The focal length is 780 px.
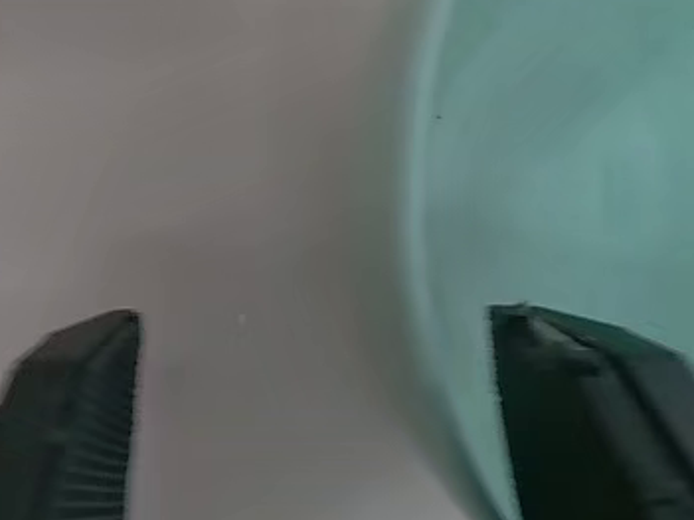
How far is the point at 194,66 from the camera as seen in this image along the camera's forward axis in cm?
11.8

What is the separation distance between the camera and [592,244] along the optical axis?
0.14 meters

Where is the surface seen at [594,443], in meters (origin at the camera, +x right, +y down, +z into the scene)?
(0.022, 0.017, 0.074)

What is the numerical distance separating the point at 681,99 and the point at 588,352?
80 millimetres

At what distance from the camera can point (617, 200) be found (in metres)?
0.14

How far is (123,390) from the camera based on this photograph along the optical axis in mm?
89

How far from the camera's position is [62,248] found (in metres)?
0.10

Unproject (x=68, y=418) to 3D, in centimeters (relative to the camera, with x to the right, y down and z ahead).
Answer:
(-2.6, 1.5, 6.9)

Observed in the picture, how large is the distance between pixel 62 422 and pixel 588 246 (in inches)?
4.01

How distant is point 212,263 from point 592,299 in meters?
0.07

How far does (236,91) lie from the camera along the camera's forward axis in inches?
4.76

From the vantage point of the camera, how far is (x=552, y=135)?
0.448 ft

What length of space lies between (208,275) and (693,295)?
0.304 feet

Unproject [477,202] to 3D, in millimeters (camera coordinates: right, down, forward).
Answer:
(21, -9, 131)

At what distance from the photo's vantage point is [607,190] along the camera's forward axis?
0.14 m

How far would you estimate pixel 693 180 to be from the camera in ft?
0.48
